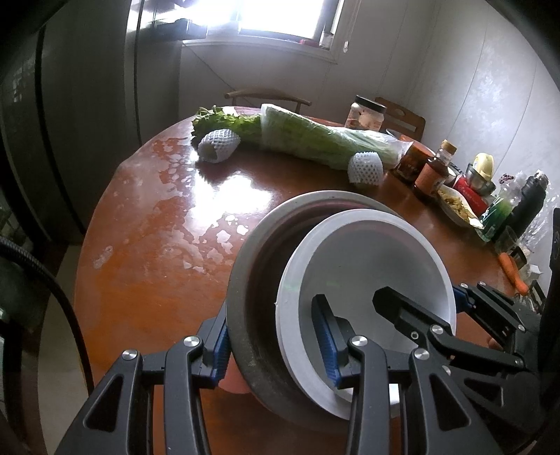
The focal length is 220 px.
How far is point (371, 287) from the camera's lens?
0.443 ft

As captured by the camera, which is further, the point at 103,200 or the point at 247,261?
the point at 103,200

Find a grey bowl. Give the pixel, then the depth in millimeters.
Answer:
[245,280], 99 millimeters

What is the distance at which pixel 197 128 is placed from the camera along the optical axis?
319 millimetres

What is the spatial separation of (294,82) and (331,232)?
52.80 inches

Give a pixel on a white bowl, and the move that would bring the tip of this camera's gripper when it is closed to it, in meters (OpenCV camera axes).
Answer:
(368,270), offset (0.060, -0.018, 0.002)

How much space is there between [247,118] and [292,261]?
0.330 m

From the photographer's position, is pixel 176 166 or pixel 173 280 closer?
pixel 173 280

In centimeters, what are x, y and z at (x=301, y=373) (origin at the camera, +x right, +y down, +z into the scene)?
(0.9, 4.8, 7.0)

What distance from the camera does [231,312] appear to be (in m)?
0.092

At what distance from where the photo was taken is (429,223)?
1.148 ft

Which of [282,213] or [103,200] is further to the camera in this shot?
[103,200]

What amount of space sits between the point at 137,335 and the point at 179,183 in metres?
0.210

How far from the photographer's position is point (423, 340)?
0.083 meters

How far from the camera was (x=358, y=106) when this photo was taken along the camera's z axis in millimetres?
455

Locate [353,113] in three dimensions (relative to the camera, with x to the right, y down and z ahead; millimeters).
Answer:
(204, -354, 478)

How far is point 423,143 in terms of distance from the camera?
107.9 centimetres

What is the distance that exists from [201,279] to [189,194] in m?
0.130

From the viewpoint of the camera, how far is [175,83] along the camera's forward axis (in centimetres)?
84.4

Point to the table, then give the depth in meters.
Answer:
[158,245], 0.202 meters
